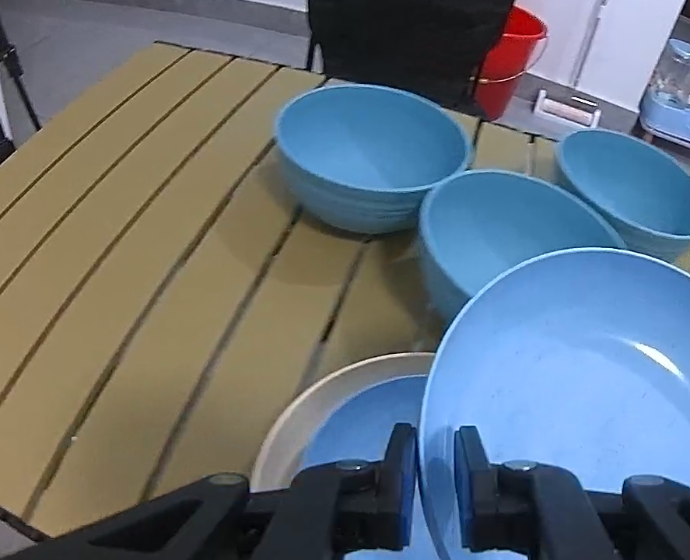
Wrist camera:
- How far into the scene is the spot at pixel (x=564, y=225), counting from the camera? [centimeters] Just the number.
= 40.6
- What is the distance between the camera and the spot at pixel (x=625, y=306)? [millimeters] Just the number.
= 192
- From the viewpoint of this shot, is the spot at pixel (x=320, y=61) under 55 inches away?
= yes
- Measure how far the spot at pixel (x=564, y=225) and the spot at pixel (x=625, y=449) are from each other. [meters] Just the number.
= 0.259
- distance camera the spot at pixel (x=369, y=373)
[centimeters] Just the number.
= 33.0
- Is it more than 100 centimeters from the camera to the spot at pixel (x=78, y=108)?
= no
